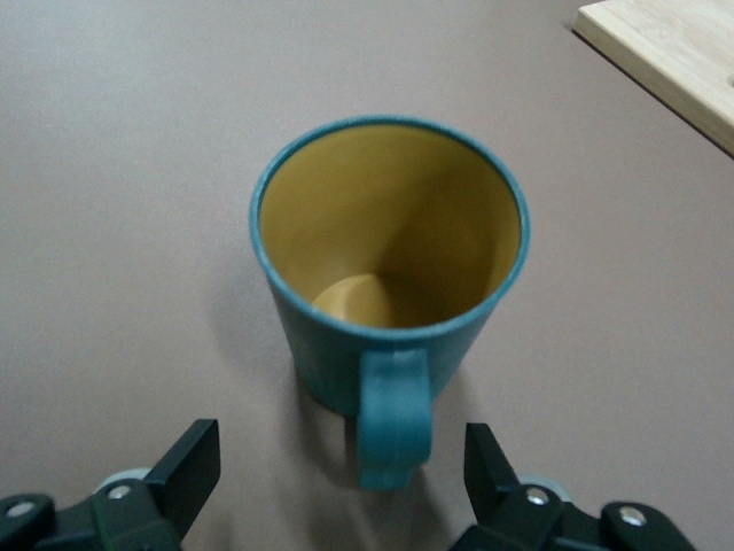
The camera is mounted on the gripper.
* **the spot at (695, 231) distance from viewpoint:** 10 inches
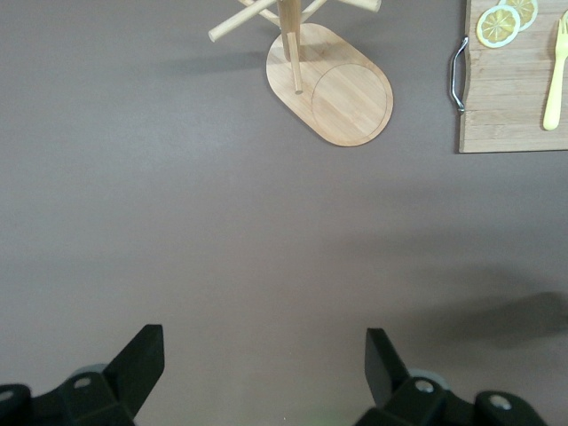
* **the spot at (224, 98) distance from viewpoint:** 22 inches
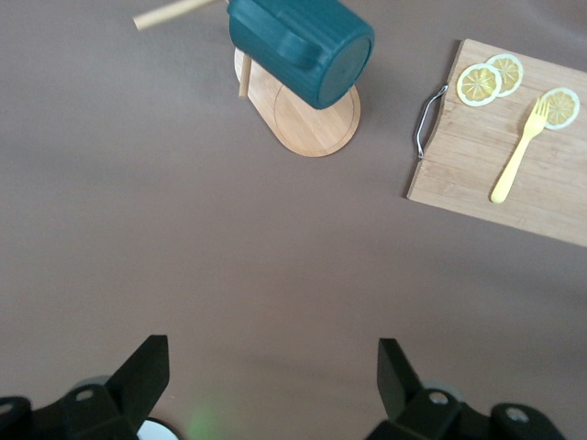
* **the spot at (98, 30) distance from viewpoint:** 20 inches
